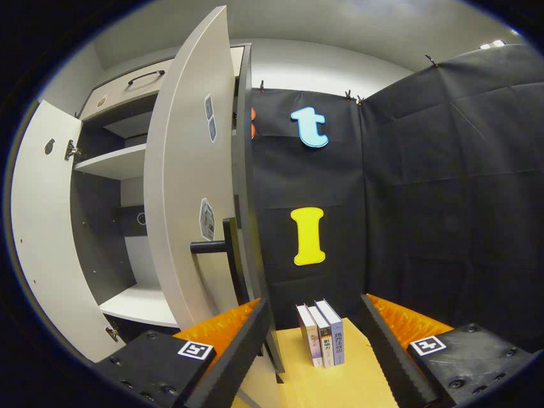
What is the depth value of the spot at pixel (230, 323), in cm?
approximately 10.4cm
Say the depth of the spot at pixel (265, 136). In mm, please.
approximately 968mm
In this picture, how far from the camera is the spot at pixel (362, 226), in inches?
approximately 38.2in
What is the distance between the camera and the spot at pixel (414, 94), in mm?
approximately 630mm
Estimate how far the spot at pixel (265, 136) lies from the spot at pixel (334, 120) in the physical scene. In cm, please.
approximately 40.9cm
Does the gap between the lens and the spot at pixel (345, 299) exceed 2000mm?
no
